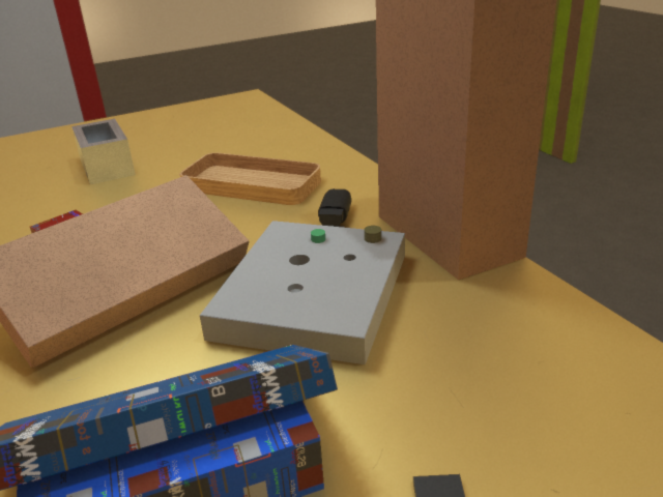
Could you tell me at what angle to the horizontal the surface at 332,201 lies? 2°.
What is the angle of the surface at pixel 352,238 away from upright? 90°.
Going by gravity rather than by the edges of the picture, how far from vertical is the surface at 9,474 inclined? 33°.
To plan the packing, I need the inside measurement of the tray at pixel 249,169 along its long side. 5 inches.
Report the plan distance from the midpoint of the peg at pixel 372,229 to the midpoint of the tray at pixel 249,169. 8 inches.
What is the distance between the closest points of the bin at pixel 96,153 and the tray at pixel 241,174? 3 inches.
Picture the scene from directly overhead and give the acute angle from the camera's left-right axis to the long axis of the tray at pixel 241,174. 21°.
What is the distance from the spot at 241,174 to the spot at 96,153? 6 inches.
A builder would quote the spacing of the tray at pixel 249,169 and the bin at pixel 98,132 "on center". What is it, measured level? 7 inches.
